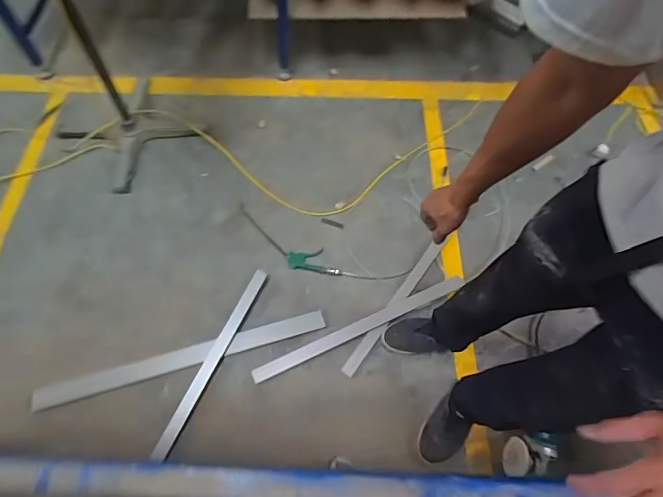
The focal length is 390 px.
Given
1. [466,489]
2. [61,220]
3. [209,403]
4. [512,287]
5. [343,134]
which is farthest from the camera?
[343,134]

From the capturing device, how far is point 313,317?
1214 mm

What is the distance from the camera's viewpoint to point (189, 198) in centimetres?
135.1

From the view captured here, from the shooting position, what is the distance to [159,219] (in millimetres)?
1363

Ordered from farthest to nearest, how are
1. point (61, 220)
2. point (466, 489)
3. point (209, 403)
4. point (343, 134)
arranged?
point (343, 134) → point (61, 220) → point (209, 403) → point (466, 489)

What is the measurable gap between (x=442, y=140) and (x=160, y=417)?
53.88 inches

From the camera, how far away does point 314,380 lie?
3.730 ft

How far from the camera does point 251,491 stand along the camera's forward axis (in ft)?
1.69

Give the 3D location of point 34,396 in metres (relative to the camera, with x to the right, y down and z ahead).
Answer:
(-0.836, 0.416, 1.022)

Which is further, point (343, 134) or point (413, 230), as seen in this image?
point (343, 134)

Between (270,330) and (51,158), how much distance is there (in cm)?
106.5

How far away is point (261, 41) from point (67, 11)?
0.82 m

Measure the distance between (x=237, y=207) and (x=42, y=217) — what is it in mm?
639

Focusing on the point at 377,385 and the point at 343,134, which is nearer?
the point at 377,385

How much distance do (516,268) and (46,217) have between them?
1.36m

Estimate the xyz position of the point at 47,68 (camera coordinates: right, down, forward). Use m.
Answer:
(-1.242, -0.788, 1.595)

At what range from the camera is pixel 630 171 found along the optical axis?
1.636ft

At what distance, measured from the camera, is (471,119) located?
1.59 metres

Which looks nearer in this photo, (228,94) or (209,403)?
(209,403)

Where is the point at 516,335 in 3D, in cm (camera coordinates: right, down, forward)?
(54.6, 26.0, 123.8)

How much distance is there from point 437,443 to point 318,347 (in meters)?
0.40

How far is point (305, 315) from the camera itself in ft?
3.99

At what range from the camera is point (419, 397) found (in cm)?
114.8
